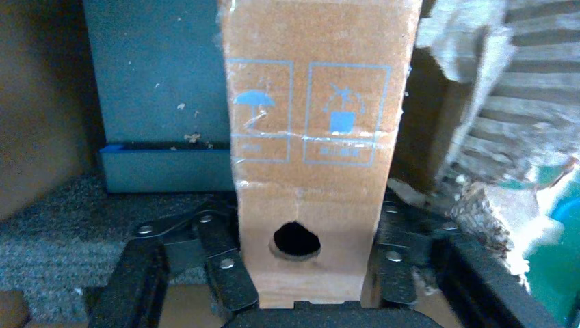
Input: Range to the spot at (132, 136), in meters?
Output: 0.246 meters
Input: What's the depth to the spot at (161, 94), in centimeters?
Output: 23.6 centimeters
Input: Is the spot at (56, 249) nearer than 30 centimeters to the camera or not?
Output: Yes
